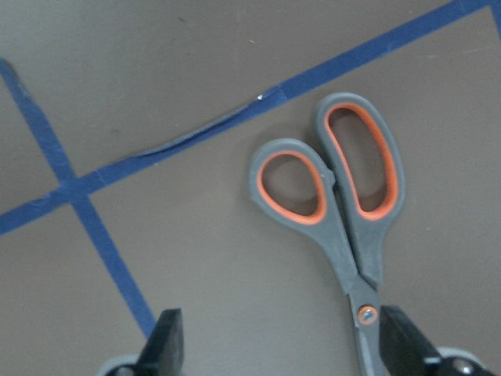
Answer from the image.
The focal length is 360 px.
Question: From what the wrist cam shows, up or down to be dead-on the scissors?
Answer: up

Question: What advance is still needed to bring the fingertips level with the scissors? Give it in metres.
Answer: 0.039 m

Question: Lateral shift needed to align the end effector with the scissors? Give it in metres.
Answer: right by 0.040 m

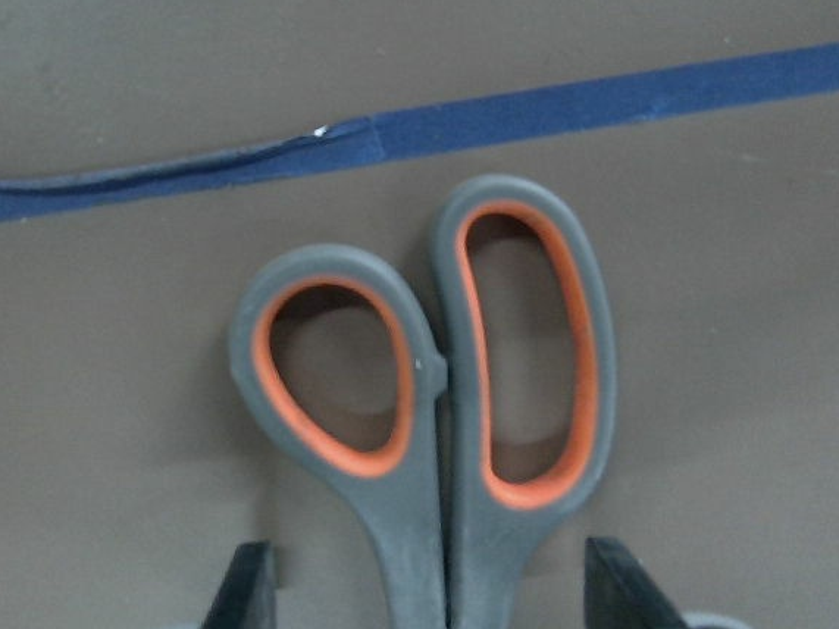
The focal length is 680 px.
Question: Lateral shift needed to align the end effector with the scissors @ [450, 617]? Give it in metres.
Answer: right by 0.004 m

